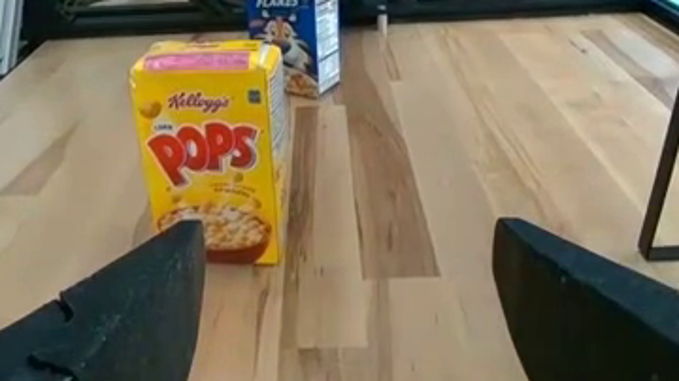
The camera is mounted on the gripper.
Operator: Which direction, left or right, aligns the end effector with the blue cereal box at (x=293, y=12)?
Robot: Left.
Operator: How far sideways must you move the gripper to be aligned with the yellow box at (x=208, y=100), in millimetres?
Robot: Left 58 mm.
Operator: How far ahead of the fingertips, along the approach axis, is the blue cereal box at (x=293, y=12), in millimetres?
Robot: About 446 mm.
